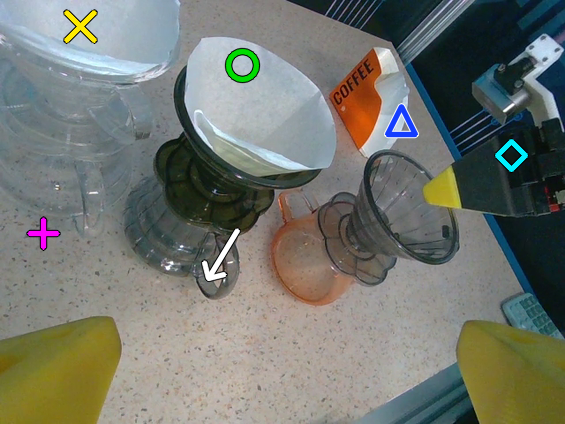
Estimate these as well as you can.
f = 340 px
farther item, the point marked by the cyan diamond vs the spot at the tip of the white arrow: The spot at the tip of the white arrow
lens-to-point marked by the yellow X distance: 19.7 centimetres
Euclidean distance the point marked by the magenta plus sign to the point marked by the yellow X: 17.0 centimetres
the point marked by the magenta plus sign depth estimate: 28.0 centimetres
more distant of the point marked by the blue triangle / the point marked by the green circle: The point marked by the blue triangle
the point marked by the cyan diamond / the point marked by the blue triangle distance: 33.2 centimetres
